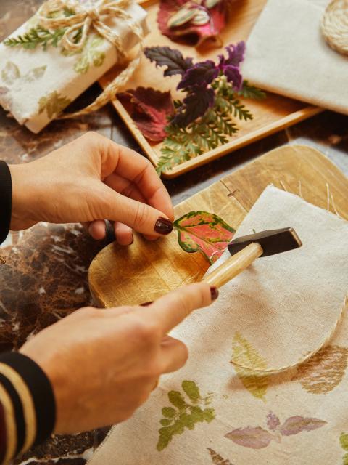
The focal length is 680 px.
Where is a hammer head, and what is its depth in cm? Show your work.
Location: (268, 241)
Edges: (228, 245), (299, 239)
Apparent size = sqrt((299 - 228)^2 + (245 - 239)^2) = 71 px
True size: about 7.8 cm
Depth = focal length * true size / apparent size = 680 * 7.8 / 71 = 74.7 cm
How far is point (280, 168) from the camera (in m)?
0.870
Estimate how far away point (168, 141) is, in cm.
90.1
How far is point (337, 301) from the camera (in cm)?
76.6
